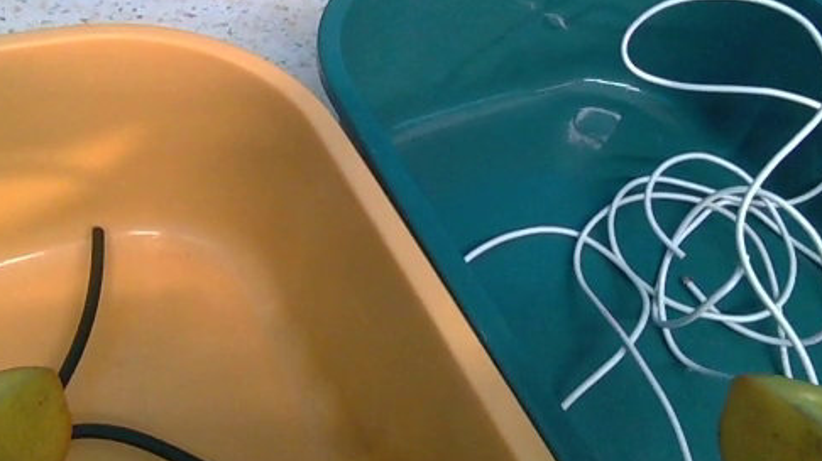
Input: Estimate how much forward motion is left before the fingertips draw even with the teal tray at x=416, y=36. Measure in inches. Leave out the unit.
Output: 5.2
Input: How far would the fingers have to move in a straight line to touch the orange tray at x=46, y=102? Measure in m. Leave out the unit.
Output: 0.109
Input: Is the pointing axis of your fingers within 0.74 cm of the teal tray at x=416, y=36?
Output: no
